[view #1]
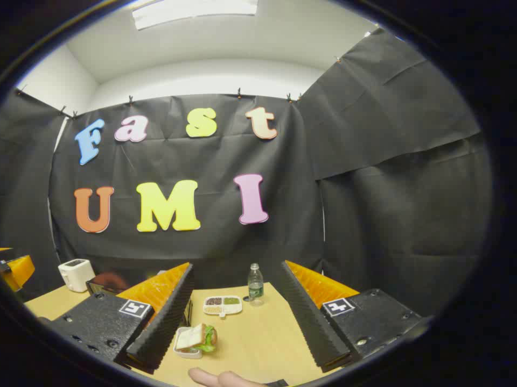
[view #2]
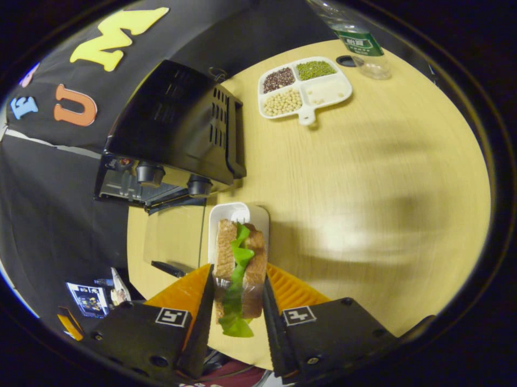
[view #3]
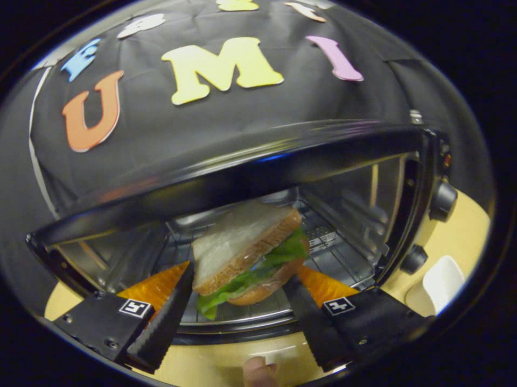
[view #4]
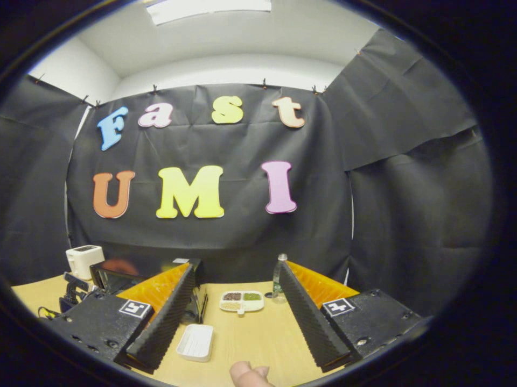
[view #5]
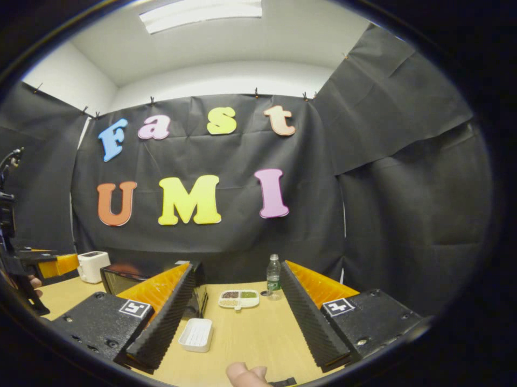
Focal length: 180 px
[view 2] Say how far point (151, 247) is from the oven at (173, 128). 455 millimetres.
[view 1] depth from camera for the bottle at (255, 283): 587 millimetres.
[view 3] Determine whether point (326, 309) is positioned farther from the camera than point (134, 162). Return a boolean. False
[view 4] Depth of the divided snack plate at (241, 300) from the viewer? 519 millimetres.
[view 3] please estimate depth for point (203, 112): 442 millimetres.
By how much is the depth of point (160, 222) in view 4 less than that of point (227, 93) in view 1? 297 millimetres.
